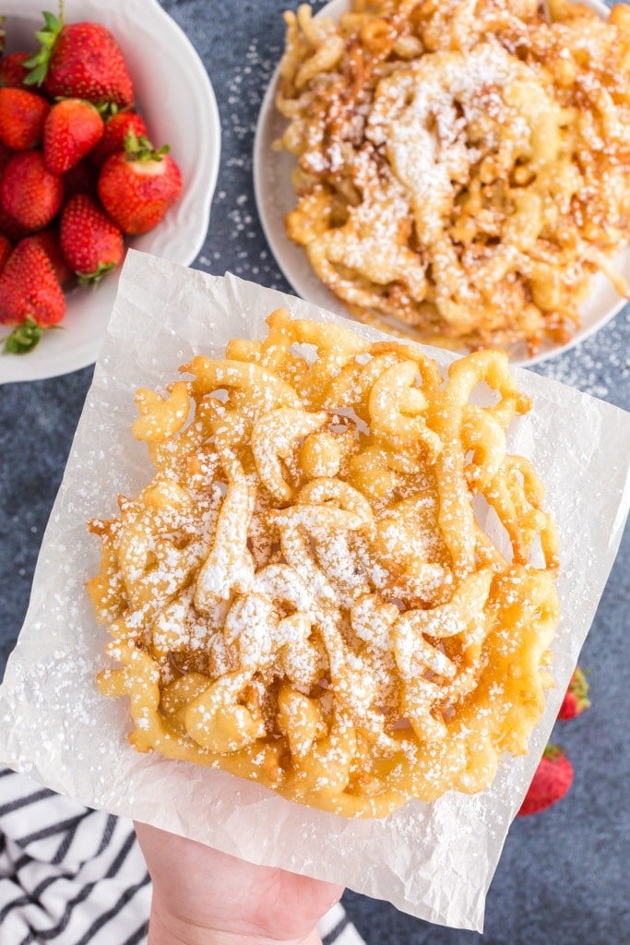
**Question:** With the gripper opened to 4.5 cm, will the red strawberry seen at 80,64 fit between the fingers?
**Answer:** Yep.

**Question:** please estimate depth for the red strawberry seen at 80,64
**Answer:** 57.5 cm.

